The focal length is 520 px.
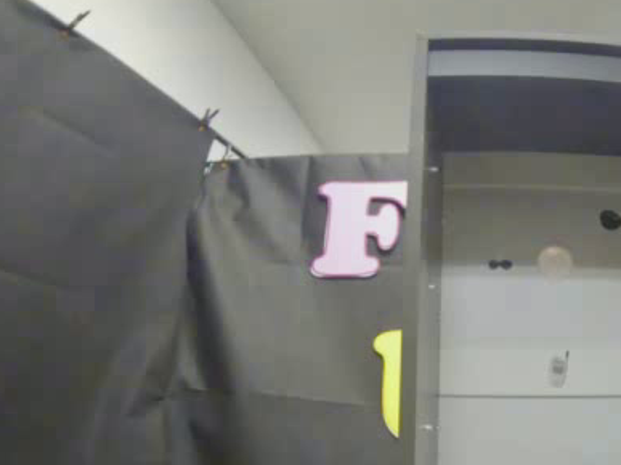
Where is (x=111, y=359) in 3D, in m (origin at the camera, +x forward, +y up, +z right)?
(1.111, -0.305, -0.477)

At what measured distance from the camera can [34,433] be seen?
0.857 m

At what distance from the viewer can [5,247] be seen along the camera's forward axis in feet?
3.049

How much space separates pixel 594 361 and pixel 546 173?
0.371 metres

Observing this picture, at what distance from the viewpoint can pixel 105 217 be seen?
121.8cm

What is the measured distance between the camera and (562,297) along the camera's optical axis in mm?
715

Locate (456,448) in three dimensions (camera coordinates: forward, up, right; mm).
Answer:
(668, -358, 210)

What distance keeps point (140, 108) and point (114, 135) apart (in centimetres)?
16.3

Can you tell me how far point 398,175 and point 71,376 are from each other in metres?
1.044

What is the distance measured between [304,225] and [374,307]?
365 mm

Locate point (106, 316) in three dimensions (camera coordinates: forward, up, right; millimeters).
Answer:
(1139, -195, -488)

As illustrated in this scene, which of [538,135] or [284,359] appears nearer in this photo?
[538,135]

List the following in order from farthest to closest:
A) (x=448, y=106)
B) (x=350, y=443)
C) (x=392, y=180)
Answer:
(x=392, y=180), (x=350, y=443), (x=448, y=106)

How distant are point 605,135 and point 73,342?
3.668ft

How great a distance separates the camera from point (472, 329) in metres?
0.738

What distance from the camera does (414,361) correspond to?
0.452m

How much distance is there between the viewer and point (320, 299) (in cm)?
126.8

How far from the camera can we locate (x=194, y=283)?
1372 millimetres

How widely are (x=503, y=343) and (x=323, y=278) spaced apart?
2.096ft

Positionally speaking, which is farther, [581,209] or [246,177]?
[246,177]

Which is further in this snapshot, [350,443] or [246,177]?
[246,177]

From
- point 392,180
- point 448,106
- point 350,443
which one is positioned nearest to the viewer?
point 448,106

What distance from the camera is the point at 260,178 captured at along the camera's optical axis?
1572 millimetres
